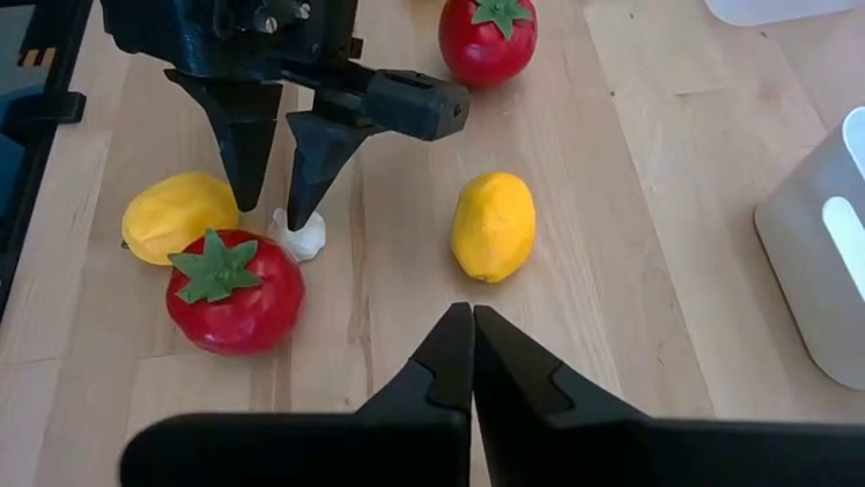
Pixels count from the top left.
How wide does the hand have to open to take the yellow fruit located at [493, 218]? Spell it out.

Five centimetres.

